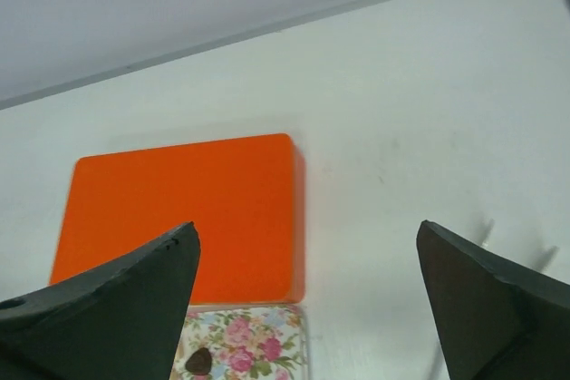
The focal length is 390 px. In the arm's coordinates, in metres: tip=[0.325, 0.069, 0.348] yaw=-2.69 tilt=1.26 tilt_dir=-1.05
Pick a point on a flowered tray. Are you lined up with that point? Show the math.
Flowered tray: pixel (251, 339)
Going straight down, the gripper lands at: (377, 301)
Offset right in the image: about -0.153 m
Offset up in the image: about -0.040 m
Image right, in the arm's axes = (cos(yaw), sin(yaw)) = (cos(-2.69), sin(-2.69)) = (-0.900, -0.436)
Image up, in the arm's axes = (-sin(yaw), cos(yaw)) = (0.436, -0.900)
Move = offset right * image right + offset up * image up = -0.153 * (-0.900, -0.436) + (-0.040) * (0.436, -0.900) = (0.120, 0.103) m
New position = tip + move = (0.325, 0.069) + (0.120, 0.103) = (0.445, 0.172) m
Length of the move = sqrt(0.120^2 + 0.103^2) = 0.158 m
Lined up (within 0.02 m)? 0.158 >= 0.02, so no
